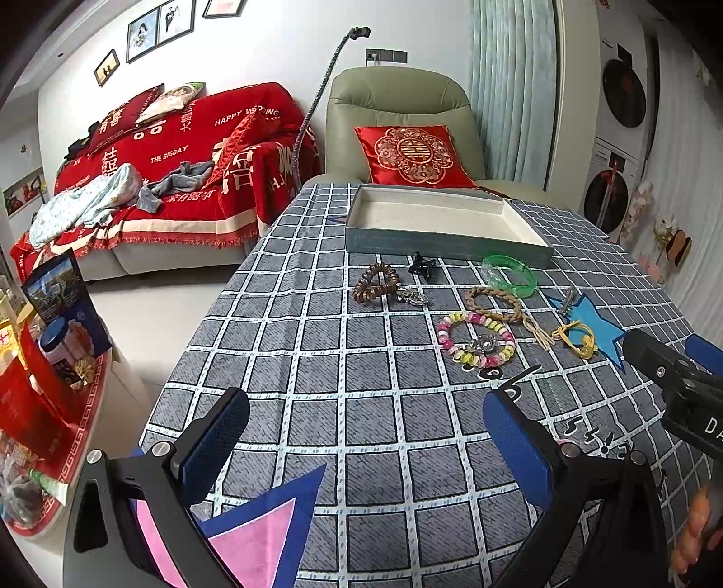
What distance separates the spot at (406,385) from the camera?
20.1 centimeters
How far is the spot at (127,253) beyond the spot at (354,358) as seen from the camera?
77.1 centimeters
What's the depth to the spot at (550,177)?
96.9 centimeters
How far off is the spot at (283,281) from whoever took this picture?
30.7 centimeters
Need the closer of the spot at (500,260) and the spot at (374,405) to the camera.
the spot at (374,405)
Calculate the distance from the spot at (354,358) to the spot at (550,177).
131.0 centimeters
